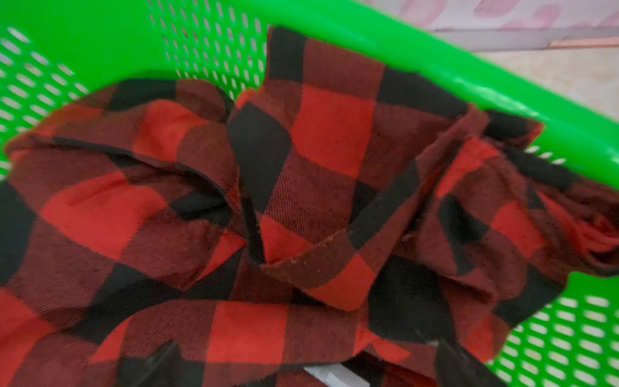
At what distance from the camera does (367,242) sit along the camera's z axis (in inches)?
4.06

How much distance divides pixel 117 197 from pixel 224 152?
5.5 centimetres

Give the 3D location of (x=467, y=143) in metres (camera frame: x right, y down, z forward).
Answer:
(0.062, -0.018, 0.103)

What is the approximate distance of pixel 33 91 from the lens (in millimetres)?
154

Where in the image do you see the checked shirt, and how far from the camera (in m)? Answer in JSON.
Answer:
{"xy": [300, 175], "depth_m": 0.114}

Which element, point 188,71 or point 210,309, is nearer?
point 210,309

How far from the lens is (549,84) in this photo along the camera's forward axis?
0.238m

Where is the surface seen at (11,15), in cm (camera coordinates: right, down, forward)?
(-15.2, -8.5, 13.5)

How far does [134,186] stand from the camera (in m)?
0.130

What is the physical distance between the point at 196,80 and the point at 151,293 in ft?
0.415

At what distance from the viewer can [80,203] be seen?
0.396 ft

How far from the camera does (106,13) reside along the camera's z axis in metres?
0.152

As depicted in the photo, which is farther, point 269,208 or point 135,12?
point 135,12

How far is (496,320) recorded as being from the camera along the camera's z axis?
0.440 feet

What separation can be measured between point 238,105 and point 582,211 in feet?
0.531

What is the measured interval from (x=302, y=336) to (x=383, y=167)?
0.276 feet

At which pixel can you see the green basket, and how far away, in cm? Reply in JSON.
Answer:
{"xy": [539, 108], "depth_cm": 11.5}

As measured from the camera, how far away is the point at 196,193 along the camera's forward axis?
138 millimetres

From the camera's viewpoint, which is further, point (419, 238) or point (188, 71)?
point (188, 71)
